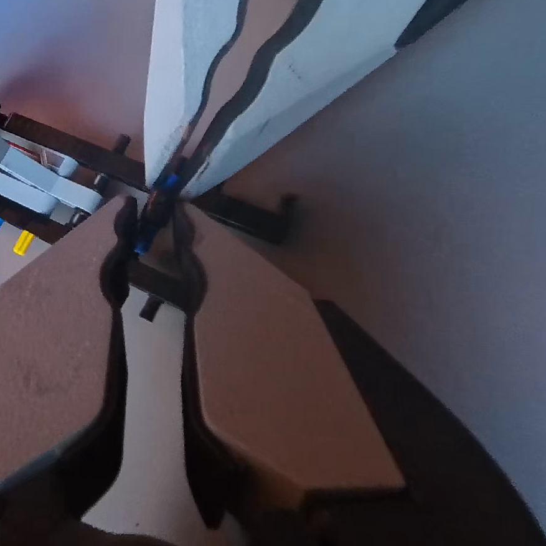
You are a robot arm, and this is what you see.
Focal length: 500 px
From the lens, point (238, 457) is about 0.07 meters away.
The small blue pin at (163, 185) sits 0.13 meters from the camera.
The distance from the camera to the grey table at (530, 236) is 0.15 meters.
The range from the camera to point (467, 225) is 0.15 meters.
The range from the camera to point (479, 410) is 0.14 meters.
